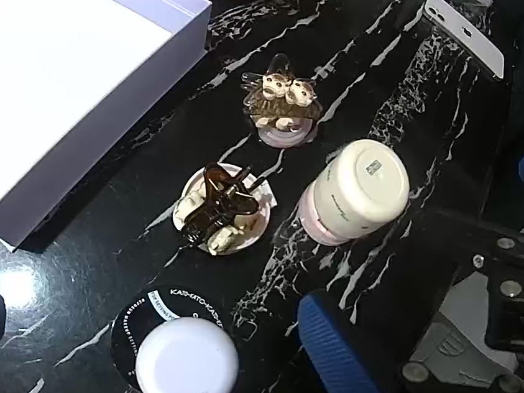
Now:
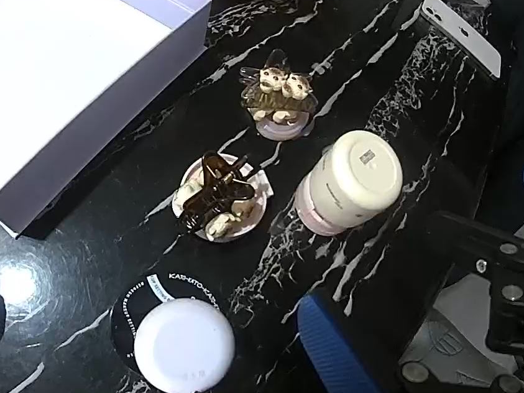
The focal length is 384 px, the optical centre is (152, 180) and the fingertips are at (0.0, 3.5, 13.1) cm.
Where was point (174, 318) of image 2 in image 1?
[176, 338]
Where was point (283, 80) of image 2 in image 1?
[287, 86]
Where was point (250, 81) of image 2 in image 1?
[252, 87]
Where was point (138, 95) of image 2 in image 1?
[138, 102]
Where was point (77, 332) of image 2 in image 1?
[77, 347]
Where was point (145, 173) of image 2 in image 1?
[145, 183]
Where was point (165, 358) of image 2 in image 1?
[167, 379]
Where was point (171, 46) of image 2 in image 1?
[171, 51]
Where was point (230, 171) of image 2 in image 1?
[233, 184]
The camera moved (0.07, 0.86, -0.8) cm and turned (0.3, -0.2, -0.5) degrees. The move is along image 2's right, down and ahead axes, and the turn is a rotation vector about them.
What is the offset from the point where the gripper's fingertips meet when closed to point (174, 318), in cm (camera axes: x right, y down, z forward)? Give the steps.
In image 1: (176, 338)
Lens distortion: too large to triangulate
Estimated depth ≈ 17.5 cm
Right of the camera ≈ 1.0 cm
Down from the camera ≈ 6.6 cm
From the fingertips = (right, down, depth) − fingertips = (1.0, 6.6, 17.5) − (0.0, 3.5, 13.1) = (1.0, 3.1, 4.4) cm
Is that point where the fingertips would close? no
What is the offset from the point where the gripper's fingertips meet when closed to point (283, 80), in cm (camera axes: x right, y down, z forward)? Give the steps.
In image 1: (287, 86)
Lens distortion: too large to triangulate
Estimated depth ≈ 25.0 cm
Right of the camera ≈ 9.2 cm
Down from the camera ≈ -7.0 cm
From the fingertips = (right, down, depth) − fingertips = (9.2, -7.0, 25.0) − (0.0, 3.5, 13.1) = (9.2, -10.5, 11.9) cm
Is that point where the fingertips would close? no
